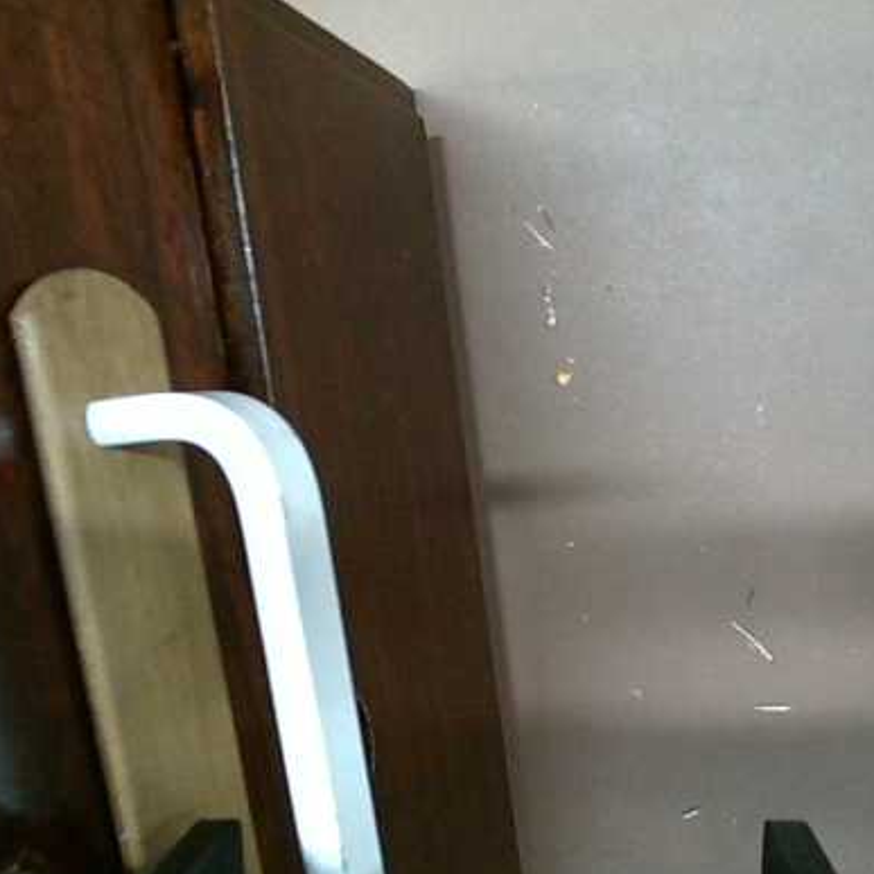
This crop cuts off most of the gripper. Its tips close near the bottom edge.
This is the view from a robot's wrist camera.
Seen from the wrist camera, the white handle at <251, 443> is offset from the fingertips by 3.6 centimeters left.
